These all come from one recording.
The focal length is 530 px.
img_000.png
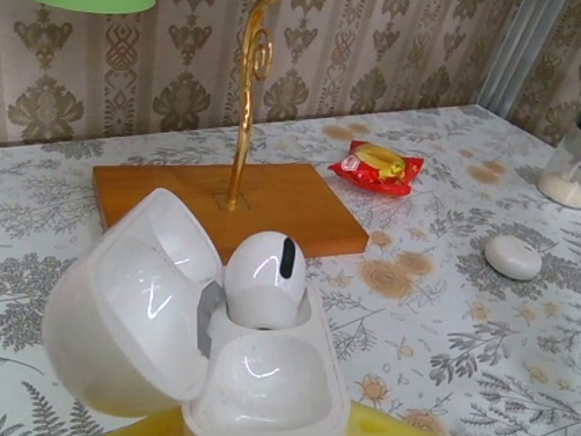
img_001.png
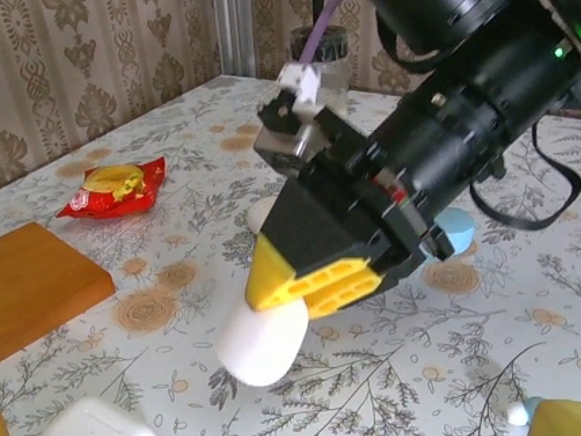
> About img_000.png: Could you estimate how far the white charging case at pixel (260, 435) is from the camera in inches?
2.3 in
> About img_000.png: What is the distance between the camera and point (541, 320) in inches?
17.4 in
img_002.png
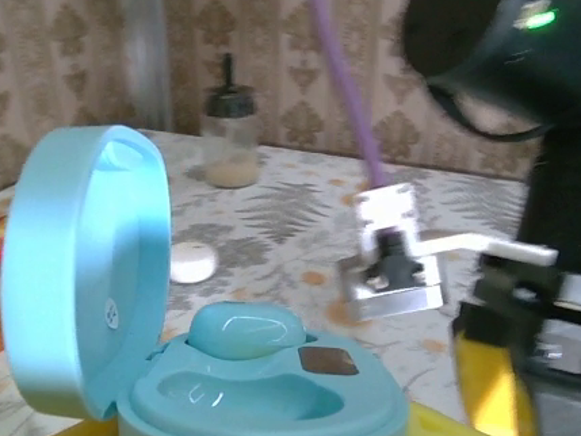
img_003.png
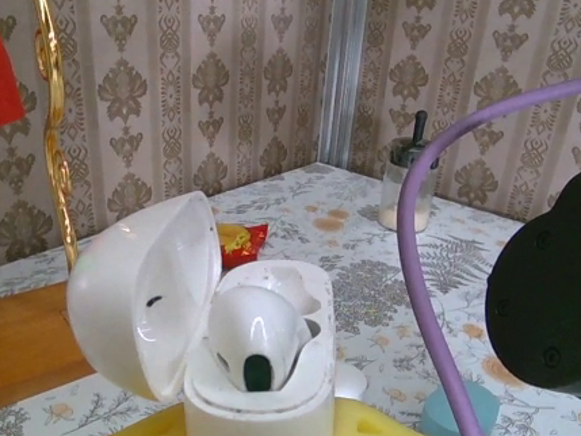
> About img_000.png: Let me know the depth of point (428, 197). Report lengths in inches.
22.7 in
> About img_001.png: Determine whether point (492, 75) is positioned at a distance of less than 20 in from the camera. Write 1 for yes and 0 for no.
1
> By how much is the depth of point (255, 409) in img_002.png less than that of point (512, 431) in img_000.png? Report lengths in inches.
10.6 in
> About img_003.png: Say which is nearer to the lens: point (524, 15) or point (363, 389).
point (363, 389)
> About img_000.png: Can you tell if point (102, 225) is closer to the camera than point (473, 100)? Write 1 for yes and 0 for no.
1
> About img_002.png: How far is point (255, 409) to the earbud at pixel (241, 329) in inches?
0.8 in
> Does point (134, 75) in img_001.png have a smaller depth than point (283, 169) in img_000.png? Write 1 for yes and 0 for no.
0
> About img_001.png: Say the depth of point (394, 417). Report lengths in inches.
11.3 in
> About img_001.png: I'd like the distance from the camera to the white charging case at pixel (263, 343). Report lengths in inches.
10.7 in
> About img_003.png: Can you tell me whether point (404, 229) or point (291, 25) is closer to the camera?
point (404, 229)
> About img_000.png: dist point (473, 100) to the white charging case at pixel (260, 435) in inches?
36.4 in
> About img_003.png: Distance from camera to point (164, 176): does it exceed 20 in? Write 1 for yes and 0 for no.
1
